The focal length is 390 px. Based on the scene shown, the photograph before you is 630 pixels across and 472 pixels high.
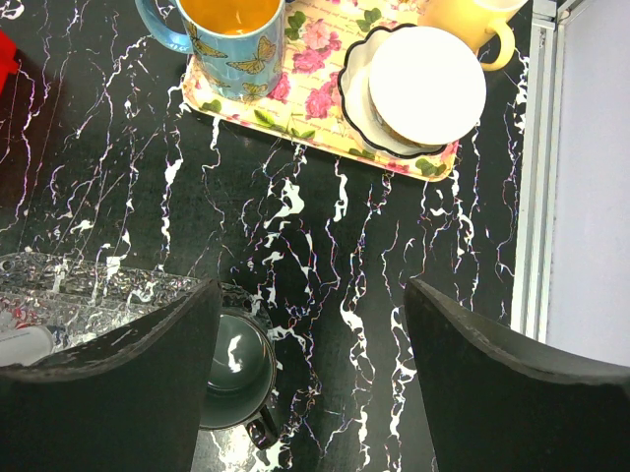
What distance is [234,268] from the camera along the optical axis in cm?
39.2

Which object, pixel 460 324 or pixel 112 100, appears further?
pixel 112 100

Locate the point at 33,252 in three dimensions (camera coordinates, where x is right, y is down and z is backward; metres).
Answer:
(-0.276, 0.012, -0.369)

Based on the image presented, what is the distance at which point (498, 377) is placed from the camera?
7.4 centimetres

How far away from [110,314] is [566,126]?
1.859 ft

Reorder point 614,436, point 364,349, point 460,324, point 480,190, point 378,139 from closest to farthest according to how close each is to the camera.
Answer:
point 614,436
point 460,324
point 378,139
point 364,349
point 480,190

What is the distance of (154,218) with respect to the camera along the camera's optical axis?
38.8cm

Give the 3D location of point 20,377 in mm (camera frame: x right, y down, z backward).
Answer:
(-40, 19, -51)

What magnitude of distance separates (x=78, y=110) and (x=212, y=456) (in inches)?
14.62

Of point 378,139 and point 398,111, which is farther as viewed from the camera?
point 378,139

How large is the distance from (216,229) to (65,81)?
218mm

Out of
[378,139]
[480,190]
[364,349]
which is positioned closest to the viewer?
[378,139]

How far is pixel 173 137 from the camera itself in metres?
0.399

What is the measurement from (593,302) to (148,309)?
1.509 ft

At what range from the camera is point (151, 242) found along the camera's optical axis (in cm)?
38.5

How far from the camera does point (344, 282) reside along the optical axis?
405mm

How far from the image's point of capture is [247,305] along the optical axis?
38.9 centimetres

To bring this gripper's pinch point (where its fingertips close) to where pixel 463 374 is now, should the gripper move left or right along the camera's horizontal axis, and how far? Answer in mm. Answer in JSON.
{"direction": "right", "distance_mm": 36}

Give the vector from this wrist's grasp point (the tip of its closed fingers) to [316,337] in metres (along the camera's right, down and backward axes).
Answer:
(-0.001, 0.081, -0.246)

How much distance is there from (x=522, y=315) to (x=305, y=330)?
0.797 feet

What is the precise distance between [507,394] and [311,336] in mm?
334

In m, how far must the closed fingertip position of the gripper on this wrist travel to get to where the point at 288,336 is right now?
0.256

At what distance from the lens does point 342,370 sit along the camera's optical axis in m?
0.395

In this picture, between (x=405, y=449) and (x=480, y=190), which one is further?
(x=480, y=190)

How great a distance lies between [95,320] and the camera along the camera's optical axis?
36.9 cm

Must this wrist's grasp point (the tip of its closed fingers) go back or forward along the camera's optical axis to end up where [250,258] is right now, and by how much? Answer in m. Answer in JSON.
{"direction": "forward", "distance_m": 0.246}

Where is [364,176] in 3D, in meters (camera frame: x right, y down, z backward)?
(0.050, -0.069, -0.420)
